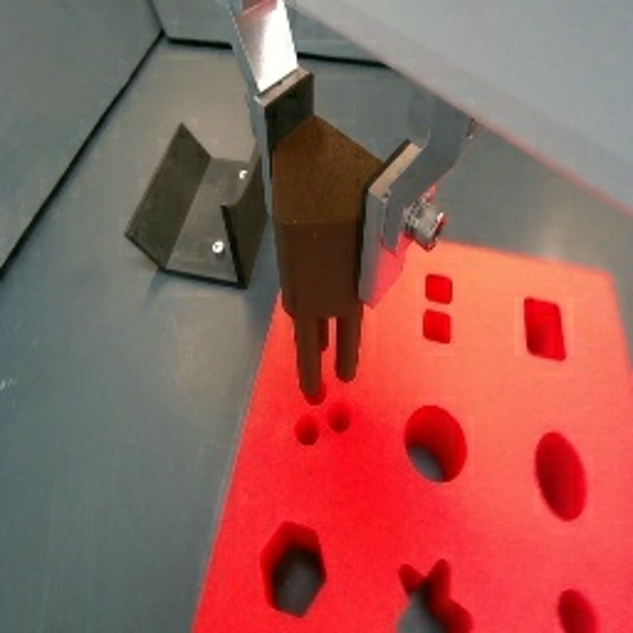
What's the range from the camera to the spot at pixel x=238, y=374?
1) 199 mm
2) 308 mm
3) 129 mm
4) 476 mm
2) 308 mm
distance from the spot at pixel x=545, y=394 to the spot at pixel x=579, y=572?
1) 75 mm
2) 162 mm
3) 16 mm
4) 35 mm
1) 75 mm
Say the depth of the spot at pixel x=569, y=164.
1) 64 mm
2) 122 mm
1) 64 mm
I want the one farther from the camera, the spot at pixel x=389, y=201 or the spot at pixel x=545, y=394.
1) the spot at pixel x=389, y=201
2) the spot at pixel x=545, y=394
2) the spot at pixel x=545, y=394
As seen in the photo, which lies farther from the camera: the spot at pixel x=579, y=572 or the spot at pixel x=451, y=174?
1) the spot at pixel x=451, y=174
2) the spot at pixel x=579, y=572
1) the spot at pixel x=451, y=174
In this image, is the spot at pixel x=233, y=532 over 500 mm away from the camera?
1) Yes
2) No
2) No
